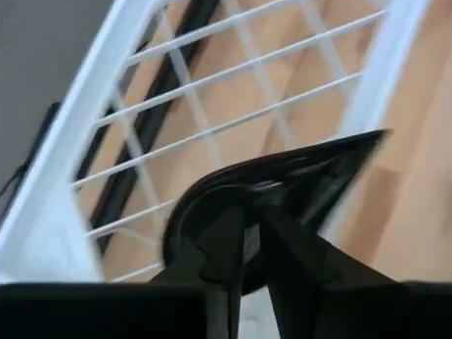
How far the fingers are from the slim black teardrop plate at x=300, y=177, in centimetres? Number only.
2.4

